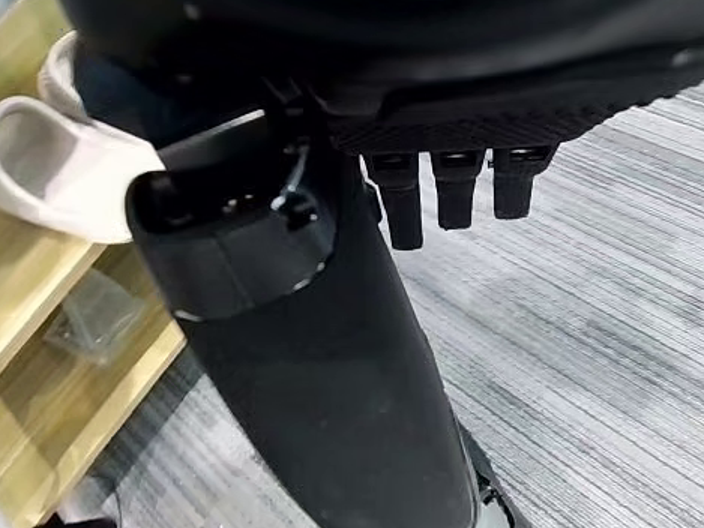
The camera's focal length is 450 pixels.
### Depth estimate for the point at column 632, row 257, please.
roughly 53.4 centimetres

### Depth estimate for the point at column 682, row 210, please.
roughly 53.1 centimetres

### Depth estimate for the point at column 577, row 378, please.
roughly 50.8 centimetres

